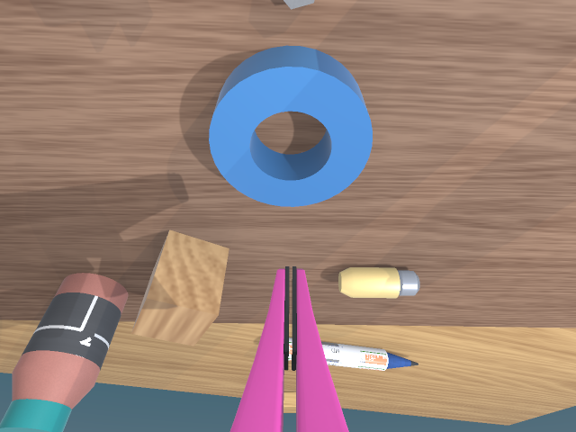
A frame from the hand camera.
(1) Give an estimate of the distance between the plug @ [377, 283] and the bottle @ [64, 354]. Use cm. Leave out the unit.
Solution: 18.7
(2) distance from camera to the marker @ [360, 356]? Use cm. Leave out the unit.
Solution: 29.6
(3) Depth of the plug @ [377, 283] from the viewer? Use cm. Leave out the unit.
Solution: 20.4
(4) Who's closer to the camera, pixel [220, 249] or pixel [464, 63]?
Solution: pixel [464, 63]
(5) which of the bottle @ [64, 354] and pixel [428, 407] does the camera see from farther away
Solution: pixel [428, 407]
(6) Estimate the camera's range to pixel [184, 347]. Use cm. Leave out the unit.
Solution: 31.3
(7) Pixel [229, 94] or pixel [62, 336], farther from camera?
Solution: pixel [62, 336]
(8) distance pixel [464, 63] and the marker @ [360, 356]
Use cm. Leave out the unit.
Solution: 25.1
